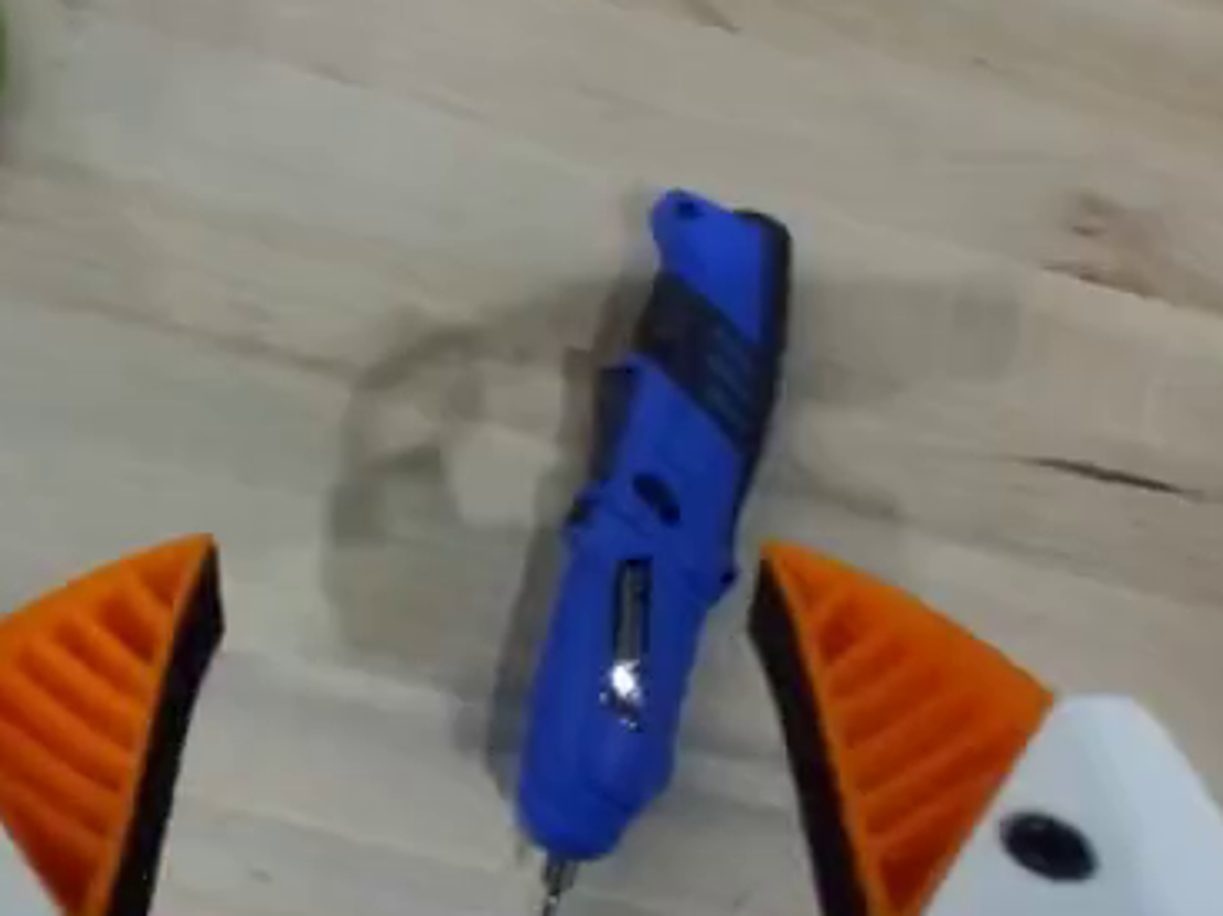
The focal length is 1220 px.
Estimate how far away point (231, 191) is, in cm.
38.5
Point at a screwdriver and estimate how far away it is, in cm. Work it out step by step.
Location: (658, 554)
Endpoints: (561, 894), (736, 210)
Size in pixels = sqrt((736 - 561)**2 + (894 - 210)**2) = 706 px
Actual size ~ 22.7 cm
Depth = focal length * actual size / size in pixels = 1220 * 22.7 / 706 = 39.2 cm
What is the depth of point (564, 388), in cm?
39.3
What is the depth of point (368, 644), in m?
0.402
